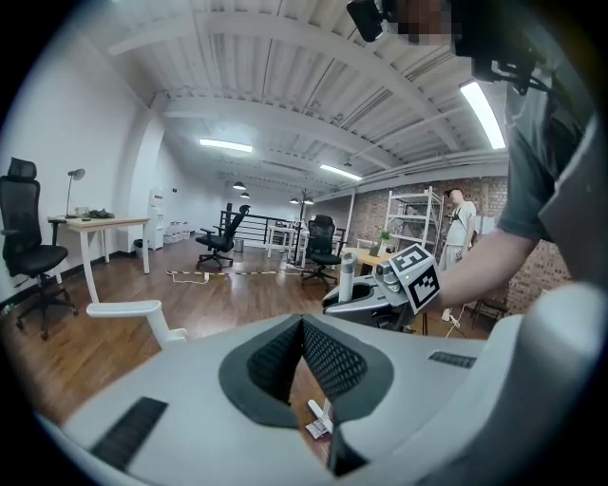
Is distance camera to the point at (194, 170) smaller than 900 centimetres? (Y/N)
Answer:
Y
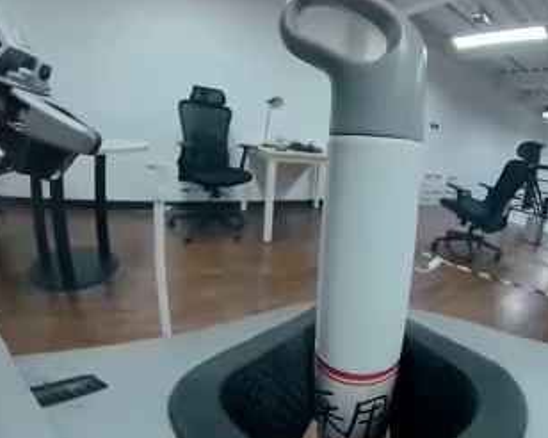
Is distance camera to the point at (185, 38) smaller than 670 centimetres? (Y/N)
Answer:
Y
